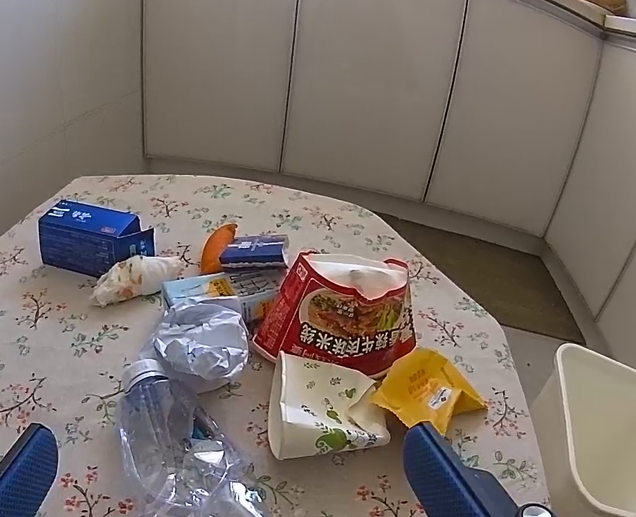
Looking at this photo, what's the depth of the point at (347, 221)? Reply in plain English. That's 0.571m.
What's farther from the viewpoint: the yellow wrapper at pixel (430, 392) or the point at (437, 210)? Reply in plain English. It's the point at (437, 210).
Quick check: how far is the point at (448, 261) from the foil ball at pixel (202, 347)? Reply in plain English. My estimate is 0.913m.
Work out how far the foil ball at pixel (202, 347) is from the camera's viewpoint. Reply in plain English. I'd say 0.274m.
please estimate depth for the point at (371, 184)
Reply in plain English. 1.152m or so.
Estimate the distance from the camera to the paper cup at pixel (320, 416). Reply in plain English. 0.273m, roughly.
Would you say the red noodle bowl at pixel (337, 315) lies more than 0.6m from where the camera is? True or false? false
I want the depth gap: how far behind the blue carton at pixel (88, 236) is the point at (448, 261)? Reply in plain English. By about 0.708m.
